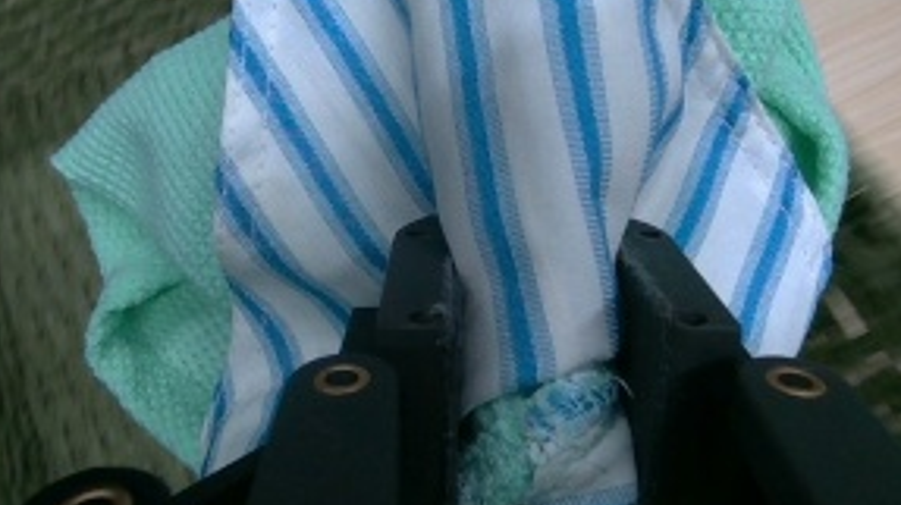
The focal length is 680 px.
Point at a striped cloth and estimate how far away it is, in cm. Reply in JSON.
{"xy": [488, 79], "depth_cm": 9.0}
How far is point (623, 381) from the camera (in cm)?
9.0
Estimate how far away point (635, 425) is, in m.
0.085
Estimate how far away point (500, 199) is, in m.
0.090
